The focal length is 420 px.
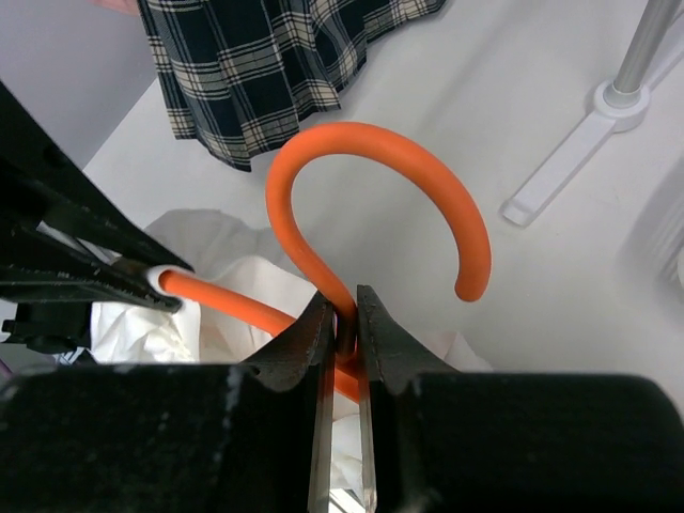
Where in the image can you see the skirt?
(215, 278)

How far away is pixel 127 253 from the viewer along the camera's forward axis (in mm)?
199

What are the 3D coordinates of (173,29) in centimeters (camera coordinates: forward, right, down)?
(35.6, -13.9, -17.9)

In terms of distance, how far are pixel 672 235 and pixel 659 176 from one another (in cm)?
7.0

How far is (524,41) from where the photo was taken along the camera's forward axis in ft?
1.82

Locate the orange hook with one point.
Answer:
(370,141)

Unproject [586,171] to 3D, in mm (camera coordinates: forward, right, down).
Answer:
(474, 283, -81)

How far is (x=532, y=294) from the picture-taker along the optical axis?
1.454ft

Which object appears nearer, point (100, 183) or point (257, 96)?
point (257, 96)

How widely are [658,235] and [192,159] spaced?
605mm

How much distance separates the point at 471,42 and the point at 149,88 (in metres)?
0.53

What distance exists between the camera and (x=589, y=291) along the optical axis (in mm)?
430

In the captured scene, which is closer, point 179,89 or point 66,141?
point 179,89

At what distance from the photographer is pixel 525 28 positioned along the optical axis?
1.850 feet

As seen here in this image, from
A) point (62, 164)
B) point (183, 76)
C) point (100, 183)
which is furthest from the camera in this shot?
point (100, 183)

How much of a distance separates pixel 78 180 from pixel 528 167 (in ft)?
1.50

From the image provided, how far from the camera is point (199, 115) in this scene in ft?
1.39

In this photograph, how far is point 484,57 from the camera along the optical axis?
564 millimetres

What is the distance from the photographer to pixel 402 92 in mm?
574
